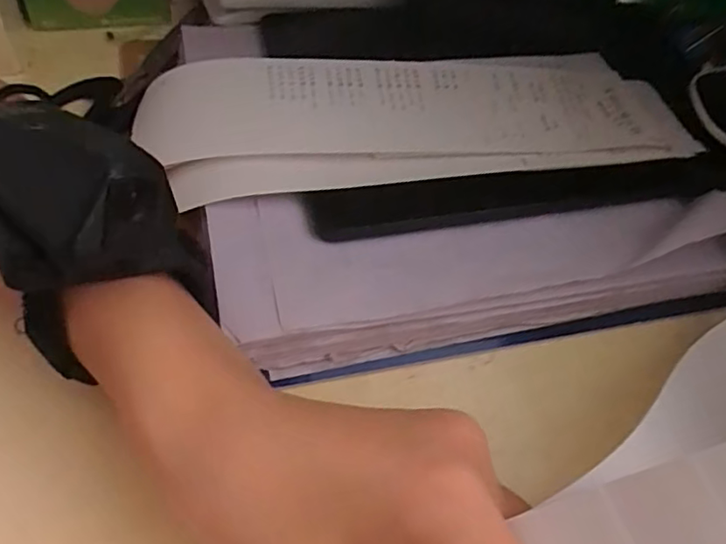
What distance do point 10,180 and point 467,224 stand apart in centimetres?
17.1

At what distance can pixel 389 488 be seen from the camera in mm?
143

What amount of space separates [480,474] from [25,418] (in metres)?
0.157

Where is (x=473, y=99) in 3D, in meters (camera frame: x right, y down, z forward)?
(0.052, -0.082, 0.281)

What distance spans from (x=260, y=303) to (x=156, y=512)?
0.078 metres

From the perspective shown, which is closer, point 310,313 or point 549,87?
point 310,313

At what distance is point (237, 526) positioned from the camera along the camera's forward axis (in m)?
0.148

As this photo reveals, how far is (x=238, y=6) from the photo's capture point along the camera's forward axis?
0.309 m

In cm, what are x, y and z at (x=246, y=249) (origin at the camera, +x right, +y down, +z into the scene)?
(-4.7, -0.9, 23.7)

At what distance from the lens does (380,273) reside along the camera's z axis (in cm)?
23.6

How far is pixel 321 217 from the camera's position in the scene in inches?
9.78

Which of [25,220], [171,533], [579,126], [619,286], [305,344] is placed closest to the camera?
[25,220]

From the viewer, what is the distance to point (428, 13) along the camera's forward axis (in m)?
0.345

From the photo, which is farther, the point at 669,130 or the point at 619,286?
the point at 669,130

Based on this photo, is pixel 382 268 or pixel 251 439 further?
pixel 382 268

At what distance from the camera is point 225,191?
9.61 inches

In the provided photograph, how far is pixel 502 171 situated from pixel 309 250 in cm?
9.6

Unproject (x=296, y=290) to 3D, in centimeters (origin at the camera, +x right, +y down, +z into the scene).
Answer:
(-2.6, 0.7, 22.7)

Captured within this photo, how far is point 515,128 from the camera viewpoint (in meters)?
0.277

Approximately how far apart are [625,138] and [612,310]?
0.280 ft

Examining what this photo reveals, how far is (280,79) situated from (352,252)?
0.089 meters

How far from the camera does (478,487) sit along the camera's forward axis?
0.143 metres

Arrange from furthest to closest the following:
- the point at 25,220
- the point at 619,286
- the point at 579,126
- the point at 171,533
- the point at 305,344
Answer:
the point at 579,126
the point at 619,286
the point at 305,344
the point at 171,533
the point at 25,220
